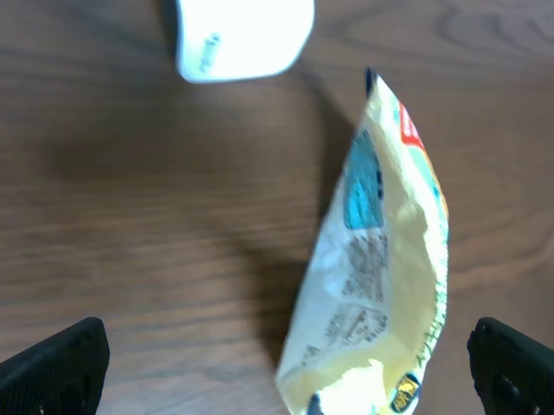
the spot at pixel [499, 383] z-depth	0.078 m
closest to lens, the spot at pixel [379, 178] or the spot at pixel [458, 202]	the spot at pixel [379, 178]
depth of the spot at pixel [521, 336]	0.079 m
the spot at pixel [328, 72] camera range	0.305 m
farther object (the spot at pixel [547, 379] | the spot at pixel [314, 84])	the spot at pixel [314, 84]
distance between the spot at pixel [379, 178] and the spot at pixel [499, 383]	0.138 m
